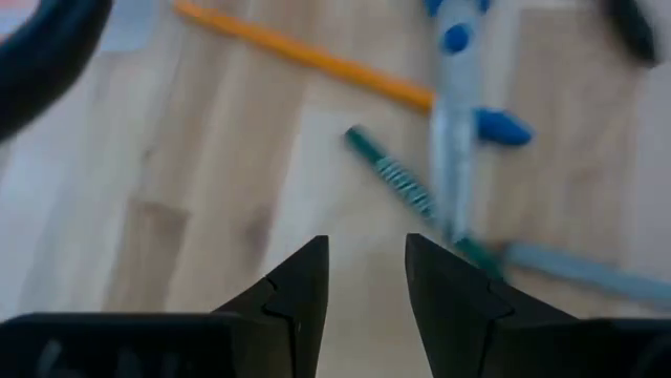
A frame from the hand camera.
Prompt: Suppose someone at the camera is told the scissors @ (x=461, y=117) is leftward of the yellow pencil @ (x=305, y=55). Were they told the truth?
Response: no

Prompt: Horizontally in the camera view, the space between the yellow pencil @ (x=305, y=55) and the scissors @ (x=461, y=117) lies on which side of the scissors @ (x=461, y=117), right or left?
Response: left

